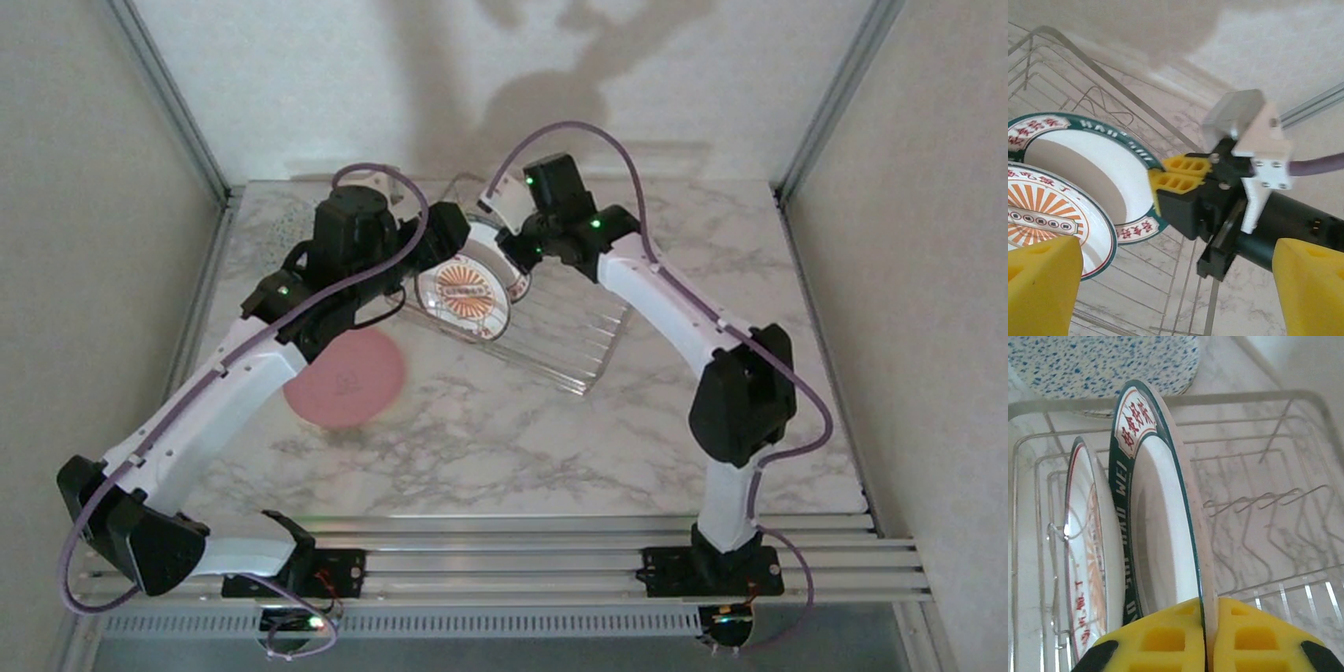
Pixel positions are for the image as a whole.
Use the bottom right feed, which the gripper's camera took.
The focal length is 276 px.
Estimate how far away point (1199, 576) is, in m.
0.07
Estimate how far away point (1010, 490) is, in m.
0.30
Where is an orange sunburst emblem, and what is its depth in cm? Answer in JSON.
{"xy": [1090, 547], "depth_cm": 22.7}
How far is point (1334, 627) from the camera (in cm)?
31.8
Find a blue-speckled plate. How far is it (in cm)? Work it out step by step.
Position in the image: (1104, 364)
Opposite edges: (1011, 367), (1197, 367)
Apparent size = 1197 - 1011 = 186 px
Actual size ≈ 23.0 cm
Distance from the camera = focal length · actual size / apparent size = 276 · 23.0 / 186 = 34.1 cm
